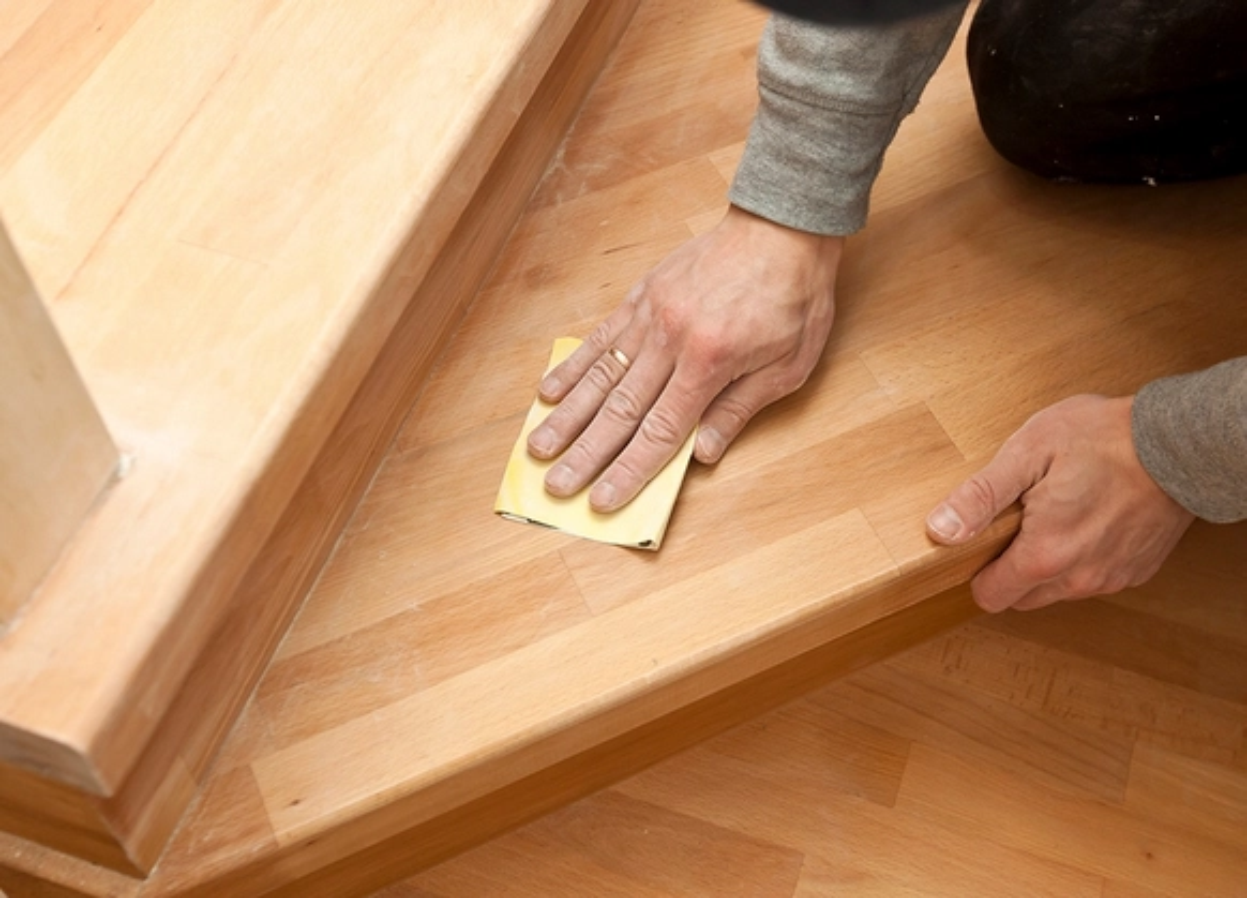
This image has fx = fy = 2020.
- What's the distance from my viewpoint to the surface at x=318, y=123? In centimetres, please. Leave out the unit.
= 94.1
- Measured from the camera, is the surface at x=309, y=339 farther than the surface at x=840, y=193? Yes or no?
= No
- Camera distance of the yellow sandpaper? In centimetres, please. Leave out the unit.
= 99.4
- Is the surface at x=502, y=573 nearer than 200 cm to the camera or not? Yes or no?
= Yes
- How much is the distance from the yellow sandpaper @ x=577, y=506 to the surface at x=840, y=193? In centimetres, please. Leave out the unit.
= 20.4
- What's the length of the vector from the surface at x=309, y=339 to the surface at x=502, y=573? In centimetres, please. Leave out the unit.
= 16.9
